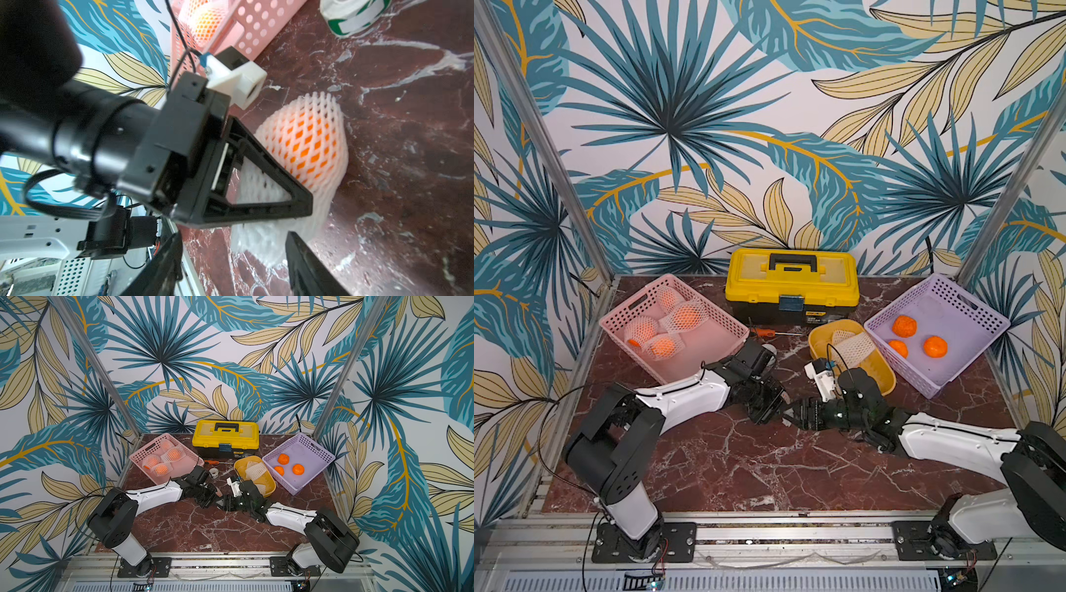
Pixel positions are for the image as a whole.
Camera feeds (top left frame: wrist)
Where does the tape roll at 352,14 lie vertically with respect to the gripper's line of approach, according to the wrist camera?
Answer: Up by 0.119m.
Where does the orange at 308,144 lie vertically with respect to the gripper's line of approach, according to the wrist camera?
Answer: Up by 0.032m.
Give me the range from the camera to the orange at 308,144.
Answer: 0.128m.
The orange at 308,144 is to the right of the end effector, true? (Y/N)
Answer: Y.
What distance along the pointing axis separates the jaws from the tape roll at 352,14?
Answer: 0.122m.
